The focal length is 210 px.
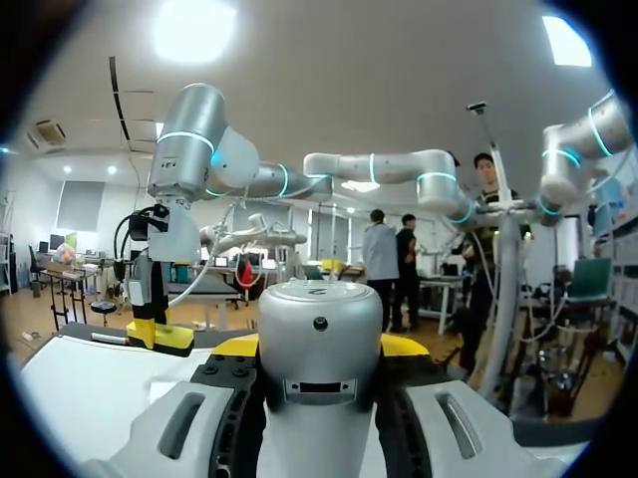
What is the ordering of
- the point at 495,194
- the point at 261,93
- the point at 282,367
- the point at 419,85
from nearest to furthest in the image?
the point at 282,367
the point at 495,194
the point at 419,85
the point at 261,93

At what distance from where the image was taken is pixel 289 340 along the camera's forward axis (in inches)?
2.68

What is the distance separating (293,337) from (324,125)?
2795 mm

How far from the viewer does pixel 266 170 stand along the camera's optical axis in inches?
19.72

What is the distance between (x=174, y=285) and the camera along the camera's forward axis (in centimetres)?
120.6

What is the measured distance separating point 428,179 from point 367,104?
6.407 feet

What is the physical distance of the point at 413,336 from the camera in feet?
8.103

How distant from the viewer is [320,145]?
287.2cm

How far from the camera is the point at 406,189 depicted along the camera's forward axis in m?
3.937

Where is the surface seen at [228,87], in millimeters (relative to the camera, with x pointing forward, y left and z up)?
(1541, 977, 1635)

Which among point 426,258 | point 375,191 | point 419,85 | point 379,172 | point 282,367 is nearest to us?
point 282,367

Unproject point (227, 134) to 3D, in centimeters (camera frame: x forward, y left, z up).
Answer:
(30.4, 16.8, 19.5)

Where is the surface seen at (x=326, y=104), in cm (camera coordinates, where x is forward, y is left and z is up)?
(195.4, -2.7, 157.4)

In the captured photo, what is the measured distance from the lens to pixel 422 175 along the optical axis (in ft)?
1.807

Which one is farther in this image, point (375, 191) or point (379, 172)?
point (375, 191)

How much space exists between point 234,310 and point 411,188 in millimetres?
4014

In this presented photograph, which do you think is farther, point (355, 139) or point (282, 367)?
point (355, 139)

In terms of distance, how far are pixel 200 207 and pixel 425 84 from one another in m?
4.377

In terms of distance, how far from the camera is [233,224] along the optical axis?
437.9cm

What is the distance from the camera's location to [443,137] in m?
2.268

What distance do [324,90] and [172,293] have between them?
2.203m

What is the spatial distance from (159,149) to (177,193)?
7.6cm

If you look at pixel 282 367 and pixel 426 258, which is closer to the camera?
pixel 282 367
